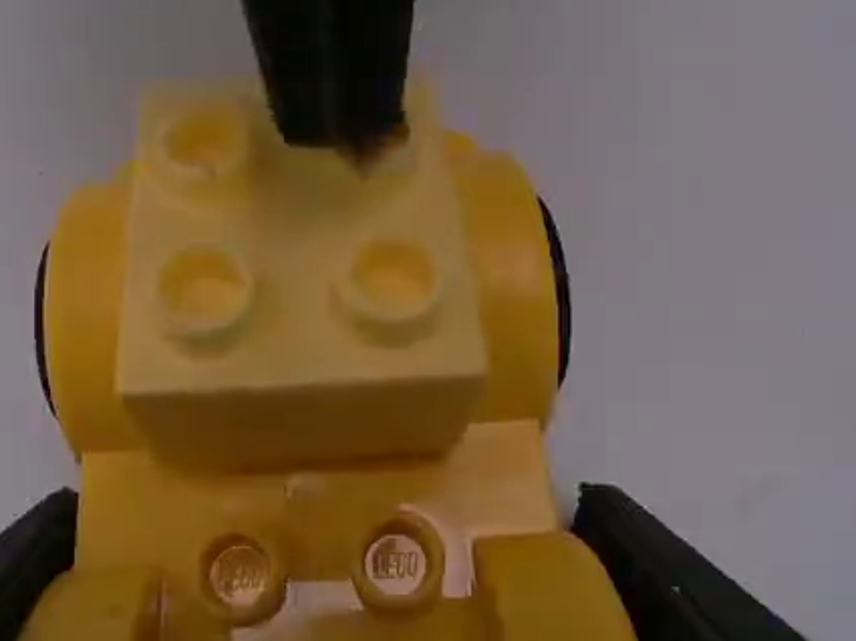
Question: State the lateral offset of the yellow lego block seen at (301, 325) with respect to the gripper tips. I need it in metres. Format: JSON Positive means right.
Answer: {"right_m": -0.003}

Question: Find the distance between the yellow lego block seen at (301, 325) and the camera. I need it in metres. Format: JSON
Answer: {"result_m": 0.070}

